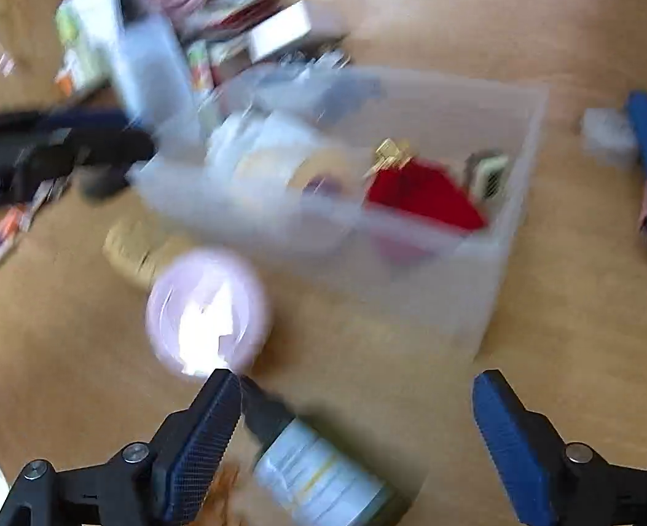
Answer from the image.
Please determine how far apart point 506,416 and point 219,182 are. [cm] Format: JSON
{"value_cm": 16.8}

How far into the scene is point 116,442, counting from the camera? [cm] Format: JSON
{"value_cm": 17.5}

Point 218,219 is how far from the camera? [cm] Format: JSON
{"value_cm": 22.7}

Could you figure out which of point 247,128 and point 224,357 is farther away? Format: JSON
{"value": "point 247,128"}

Now determine: point 435,149 or point 506,416, which is farther from the camera? Format: JSON
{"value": "point 435,149"}

